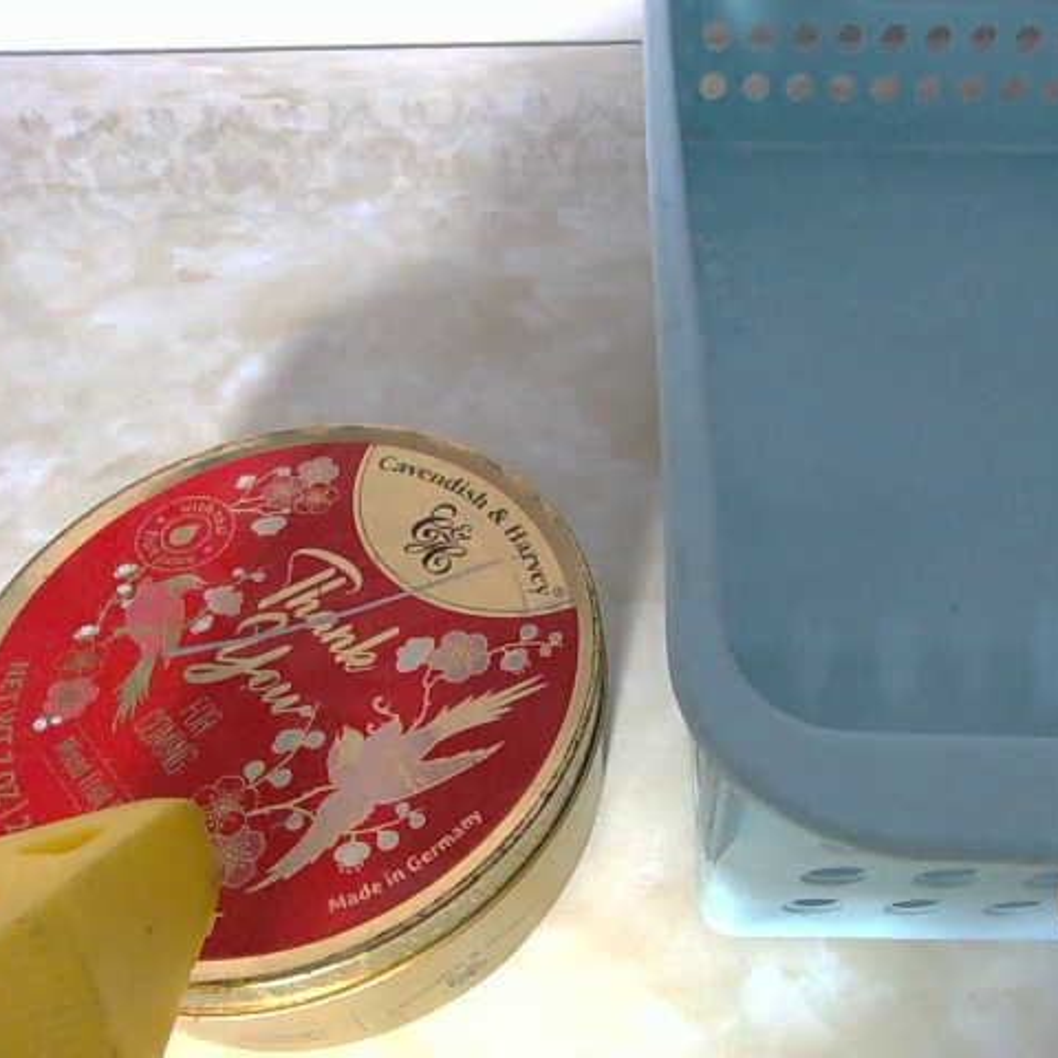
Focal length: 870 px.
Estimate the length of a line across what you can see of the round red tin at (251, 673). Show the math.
Physical span ≈ 10.3 cm
Edges: (69, 529), (548, 910)
Apparent span = √((548 − 69)² + (910 − 529)²) = 612 px
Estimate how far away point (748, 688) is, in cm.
7.7
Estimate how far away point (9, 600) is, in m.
0.137
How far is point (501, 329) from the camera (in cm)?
24.6
